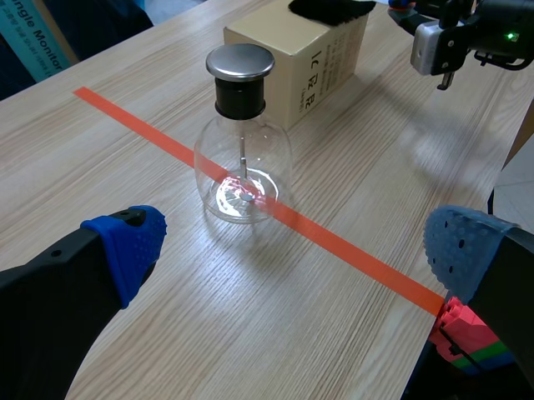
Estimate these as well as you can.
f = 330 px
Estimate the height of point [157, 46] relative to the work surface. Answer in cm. Its height is 0.0 cm.
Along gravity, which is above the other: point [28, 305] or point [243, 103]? It's point [28, 305].
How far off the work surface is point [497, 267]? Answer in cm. It's 20.5 cm up.
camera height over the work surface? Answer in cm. The camera is at 27.9 cm.
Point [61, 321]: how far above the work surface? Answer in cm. It's 20.6 cm up.
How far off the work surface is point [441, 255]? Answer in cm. It's 18.9 cm up.
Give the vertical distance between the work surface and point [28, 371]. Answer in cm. Its height is 20.9 cm.
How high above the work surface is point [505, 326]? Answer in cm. It's 19.7 cm up.
